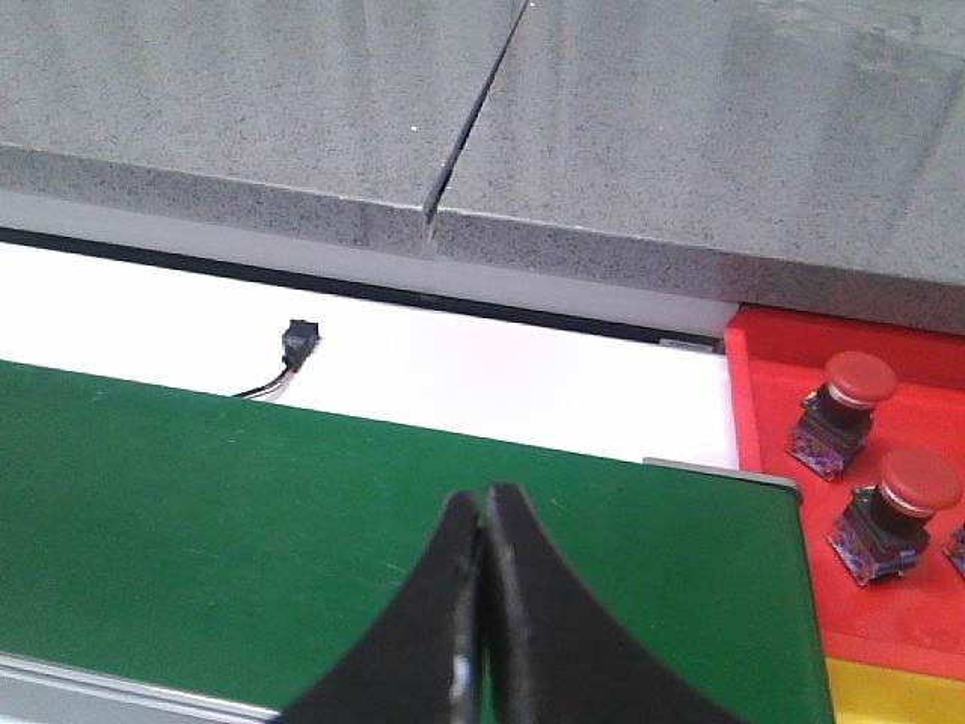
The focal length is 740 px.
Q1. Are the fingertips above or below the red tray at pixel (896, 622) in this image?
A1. above

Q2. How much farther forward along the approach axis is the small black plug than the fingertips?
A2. 38.3 cm

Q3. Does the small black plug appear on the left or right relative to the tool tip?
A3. left

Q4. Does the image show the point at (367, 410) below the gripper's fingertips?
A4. no

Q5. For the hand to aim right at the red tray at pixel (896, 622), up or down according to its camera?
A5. down

